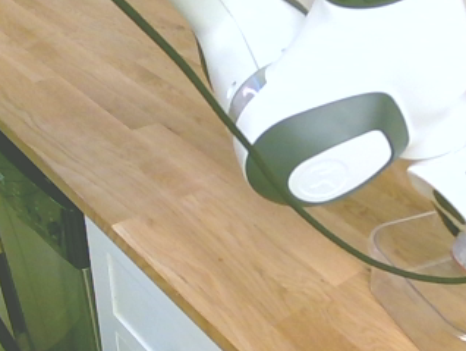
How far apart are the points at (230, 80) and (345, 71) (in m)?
0.102
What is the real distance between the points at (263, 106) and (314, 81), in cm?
3.7
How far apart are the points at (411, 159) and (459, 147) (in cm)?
3.4
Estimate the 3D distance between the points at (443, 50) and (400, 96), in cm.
3.6
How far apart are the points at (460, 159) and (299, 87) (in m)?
0.135
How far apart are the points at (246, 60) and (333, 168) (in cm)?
9.9
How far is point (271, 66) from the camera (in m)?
0.376
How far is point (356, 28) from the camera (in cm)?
33.0
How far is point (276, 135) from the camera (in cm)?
36.4
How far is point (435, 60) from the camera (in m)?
0.343
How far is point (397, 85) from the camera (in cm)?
35.4
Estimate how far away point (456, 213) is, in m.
0.418
